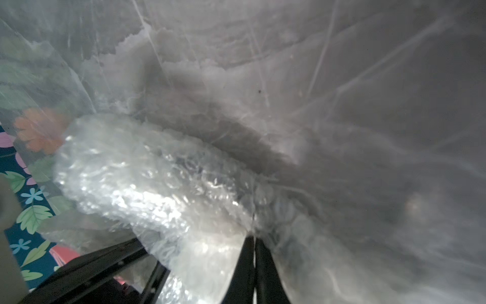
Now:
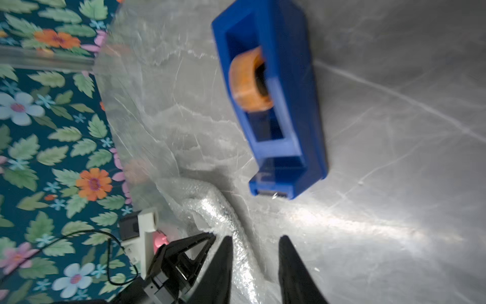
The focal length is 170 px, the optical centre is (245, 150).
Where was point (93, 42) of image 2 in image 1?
out of view
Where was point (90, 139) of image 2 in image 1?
out of view
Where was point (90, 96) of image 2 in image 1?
out of view
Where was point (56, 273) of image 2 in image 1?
out of view
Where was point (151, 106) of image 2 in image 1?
out of view
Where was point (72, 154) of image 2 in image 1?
out of view
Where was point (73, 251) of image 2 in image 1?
out of view
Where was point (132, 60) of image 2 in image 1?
out of view
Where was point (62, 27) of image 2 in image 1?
out of view
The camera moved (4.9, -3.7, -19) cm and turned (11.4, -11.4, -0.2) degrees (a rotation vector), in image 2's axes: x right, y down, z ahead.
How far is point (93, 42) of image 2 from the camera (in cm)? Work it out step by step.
Match in image 1: out of view, so can't triangulate
Estimated depth ≈ 51.4 cm
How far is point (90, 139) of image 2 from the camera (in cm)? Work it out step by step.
Match in image 1: out of view, so can't triangulate
Estimated depth ≈ 59.3 cm
